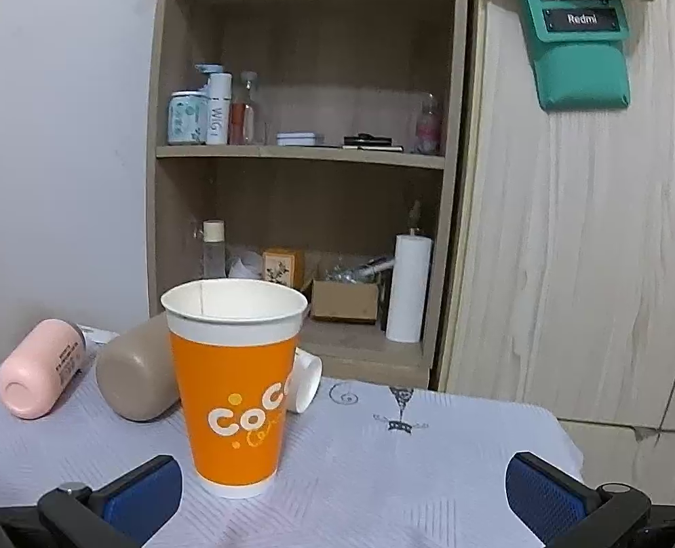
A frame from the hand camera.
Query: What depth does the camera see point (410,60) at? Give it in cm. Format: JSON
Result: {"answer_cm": 94.9}
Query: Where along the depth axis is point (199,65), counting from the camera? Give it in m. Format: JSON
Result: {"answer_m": 0.821}
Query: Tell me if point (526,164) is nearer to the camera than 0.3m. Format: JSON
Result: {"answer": false}
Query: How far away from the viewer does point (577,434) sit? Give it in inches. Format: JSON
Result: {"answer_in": 28.1}
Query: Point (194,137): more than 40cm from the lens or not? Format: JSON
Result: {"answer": true}
